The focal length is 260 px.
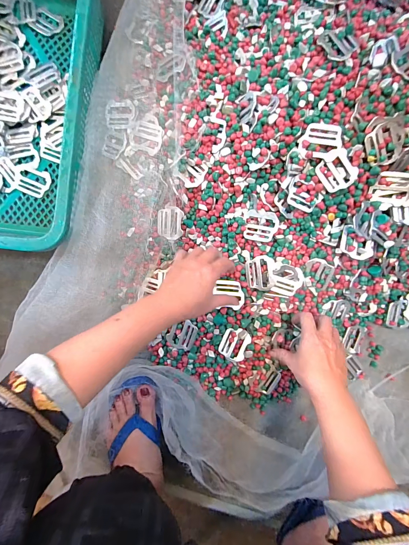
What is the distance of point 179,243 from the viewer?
0.46m

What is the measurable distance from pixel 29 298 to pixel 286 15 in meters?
0.61

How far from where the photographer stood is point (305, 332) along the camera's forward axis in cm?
39.0

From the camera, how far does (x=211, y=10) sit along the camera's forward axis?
1.487 ft

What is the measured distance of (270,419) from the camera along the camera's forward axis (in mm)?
493

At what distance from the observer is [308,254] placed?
16.95 inches

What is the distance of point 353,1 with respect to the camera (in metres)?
0.42

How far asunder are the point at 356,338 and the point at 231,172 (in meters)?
0.38

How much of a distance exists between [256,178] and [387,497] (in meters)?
0.42

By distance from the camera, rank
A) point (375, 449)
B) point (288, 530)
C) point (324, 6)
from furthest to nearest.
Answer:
point (288, 530), point (324, 6), point (375, 449)

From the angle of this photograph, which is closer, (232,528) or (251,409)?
(251,409)

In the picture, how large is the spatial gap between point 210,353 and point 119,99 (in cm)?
48.0

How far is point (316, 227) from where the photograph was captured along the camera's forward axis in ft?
1.38

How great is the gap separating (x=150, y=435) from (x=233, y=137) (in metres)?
0.50

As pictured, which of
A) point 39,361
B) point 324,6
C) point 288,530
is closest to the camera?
point 39,361

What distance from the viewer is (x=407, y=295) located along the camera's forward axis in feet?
1.60

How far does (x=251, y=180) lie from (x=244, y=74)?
0.535 ft

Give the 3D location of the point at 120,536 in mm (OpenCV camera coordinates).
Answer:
(-59, 187, 183)

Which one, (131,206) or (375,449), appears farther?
(131,206)

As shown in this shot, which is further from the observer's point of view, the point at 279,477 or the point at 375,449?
the point at 279,477

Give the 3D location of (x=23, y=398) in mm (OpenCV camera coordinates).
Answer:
(-168, 118, 241)

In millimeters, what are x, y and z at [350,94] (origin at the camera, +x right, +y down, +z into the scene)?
(214, -261, 378)

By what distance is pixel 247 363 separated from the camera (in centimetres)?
46.7
